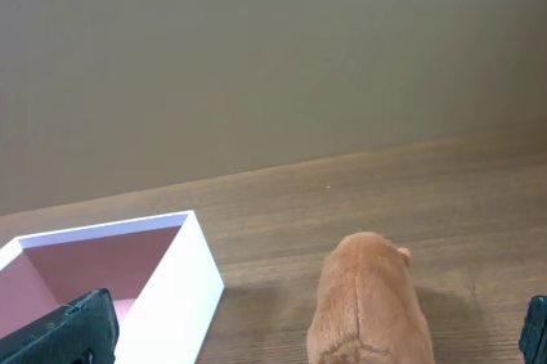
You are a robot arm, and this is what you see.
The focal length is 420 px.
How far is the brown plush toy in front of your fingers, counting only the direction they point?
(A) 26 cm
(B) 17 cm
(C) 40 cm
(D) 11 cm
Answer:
(D) 11 cm
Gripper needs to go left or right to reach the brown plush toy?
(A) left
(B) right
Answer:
(B) right
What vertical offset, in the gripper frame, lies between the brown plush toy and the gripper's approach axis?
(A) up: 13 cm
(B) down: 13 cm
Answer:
(B) down: 13 cm
